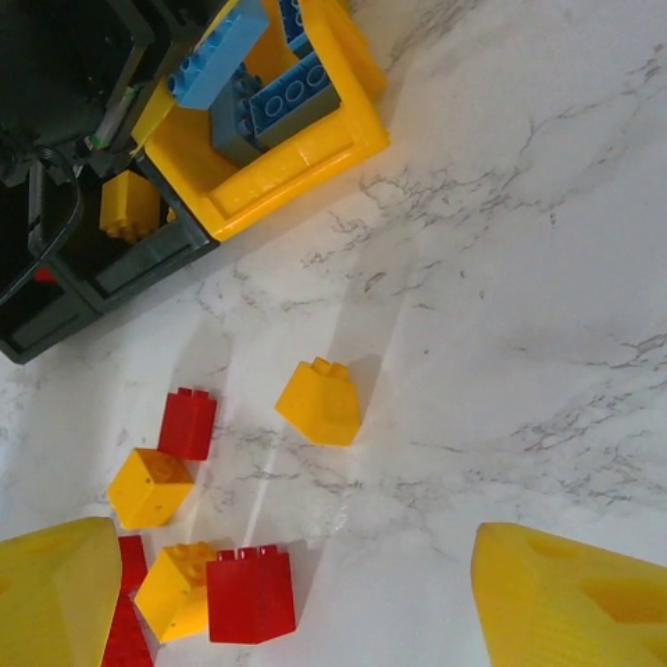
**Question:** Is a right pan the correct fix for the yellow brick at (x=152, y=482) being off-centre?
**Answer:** no

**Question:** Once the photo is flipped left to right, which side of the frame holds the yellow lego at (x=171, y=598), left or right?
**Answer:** right

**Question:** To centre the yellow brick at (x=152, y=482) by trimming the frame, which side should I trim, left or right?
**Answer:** right

